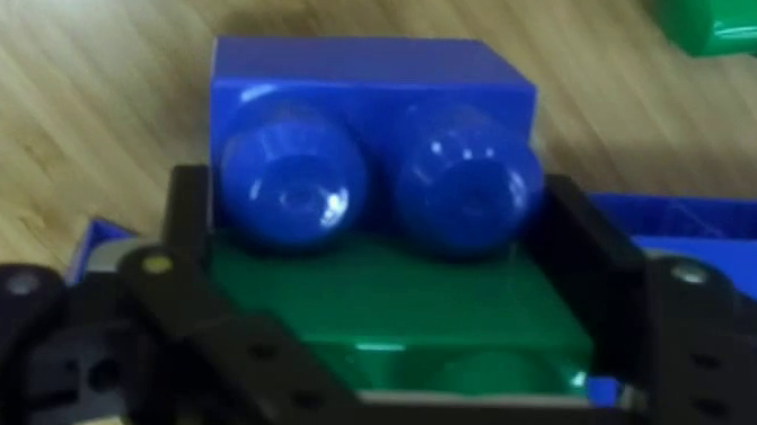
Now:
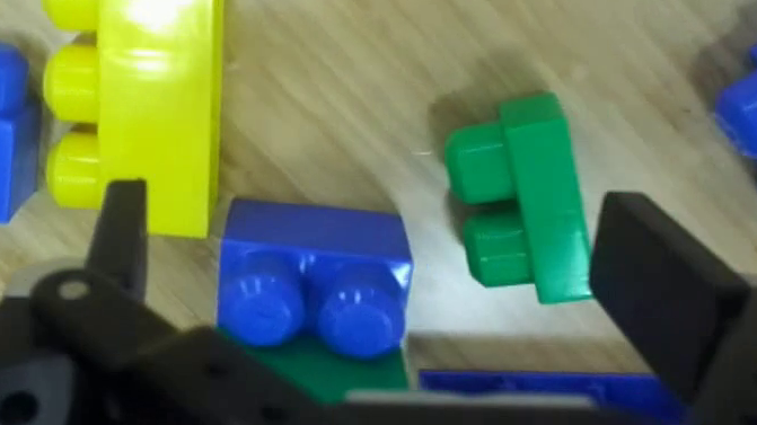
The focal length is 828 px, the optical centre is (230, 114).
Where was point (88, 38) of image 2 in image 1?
out of view
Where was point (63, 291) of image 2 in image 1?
on the gripper
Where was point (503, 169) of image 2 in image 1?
out of view
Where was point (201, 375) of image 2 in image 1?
on the gripper
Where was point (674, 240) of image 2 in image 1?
on the gripper
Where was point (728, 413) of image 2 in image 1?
on the gripper
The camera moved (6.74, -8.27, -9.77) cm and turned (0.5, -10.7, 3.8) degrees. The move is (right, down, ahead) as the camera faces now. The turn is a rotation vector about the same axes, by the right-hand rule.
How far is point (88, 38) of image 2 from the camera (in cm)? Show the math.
In image 1: out of view, so can't triangulate
Depth: about 28.5 cm
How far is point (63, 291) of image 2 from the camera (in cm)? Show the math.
In image 1: it moves with the camera, so can't triangulate
Depth: about 11.2 cm
